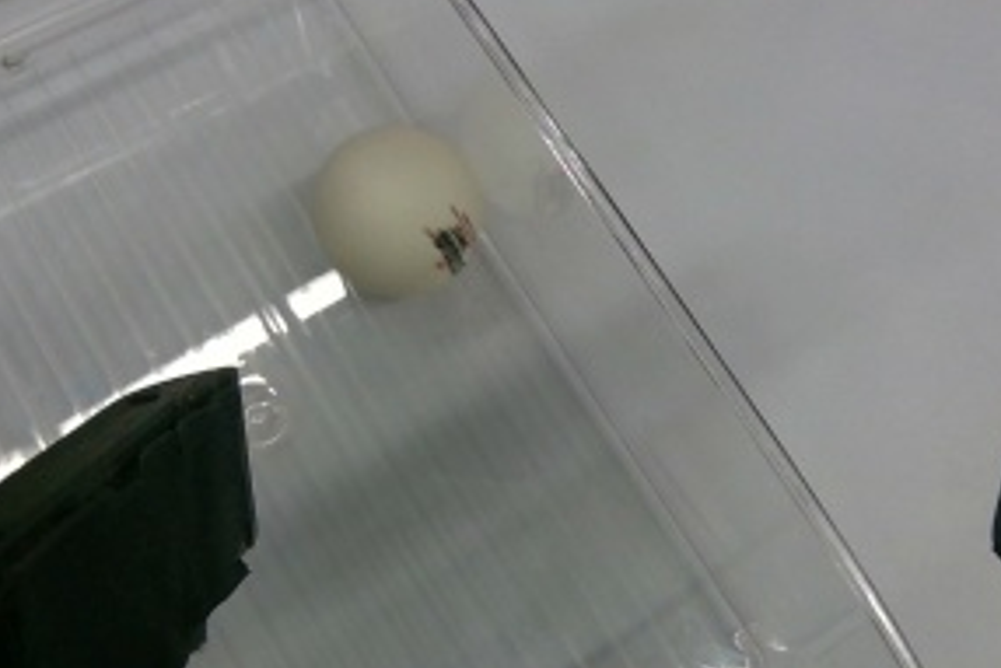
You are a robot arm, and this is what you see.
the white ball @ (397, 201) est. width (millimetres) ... 43
